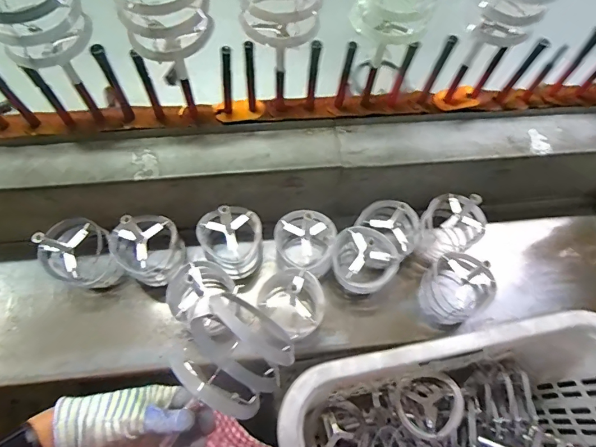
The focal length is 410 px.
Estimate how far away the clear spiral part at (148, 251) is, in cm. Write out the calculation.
Edges: (110, 250), (186, 250)
Physical size ≈ 14.3 cm
Size in pixels = 186 - 110 = 76 px
Distance = focal length × physical size / size in pixels = 410 × 14.3 / 76 = 77.1 cm
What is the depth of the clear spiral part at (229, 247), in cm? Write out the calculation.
Edges: (234, 206), (234, 280)
Physical size ≈ 14.2 cm
Size in pixels = 280 - 206 = 74 px
Distance = focal length × physical size / size in pixels = 410 × 14.2 / 74 = 78.7 cm
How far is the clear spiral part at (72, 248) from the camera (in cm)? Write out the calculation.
Edges: (67, 218), (97, 289)
Physical size ≈ 13.6 cm
Size in pixels = √((97 - 67)² + (289 - 218)²) = 77 px
Distance = focal length × physical size / size in pixels = 410 × 13.6 / 77 = 72.4 cm
